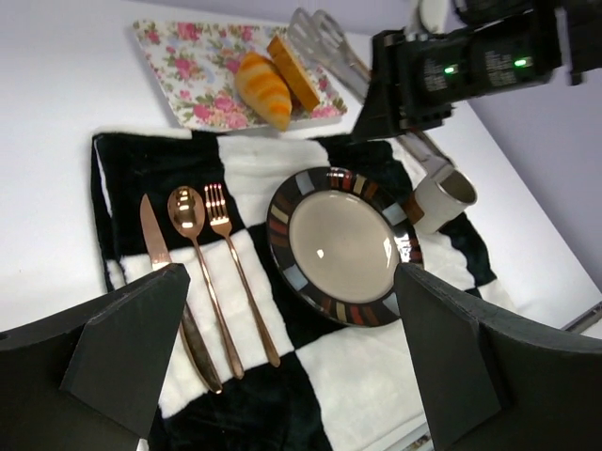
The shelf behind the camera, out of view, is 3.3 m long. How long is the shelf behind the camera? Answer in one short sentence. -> The shelf is 3.3 m long.
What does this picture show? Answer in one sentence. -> A robot's view of a white table with a dark-rimmed plate and copper-coloured cutlery on a black and white checked cloth, a floral tray holding bread-like items, and another black robot gripper near a cup.
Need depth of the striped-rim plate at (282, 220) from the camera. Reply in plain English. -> It's 44.3 centimetres away.
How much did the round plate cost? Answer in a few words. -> Can't tell from the photo.
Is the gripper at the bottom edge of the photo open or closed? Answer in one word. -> Open
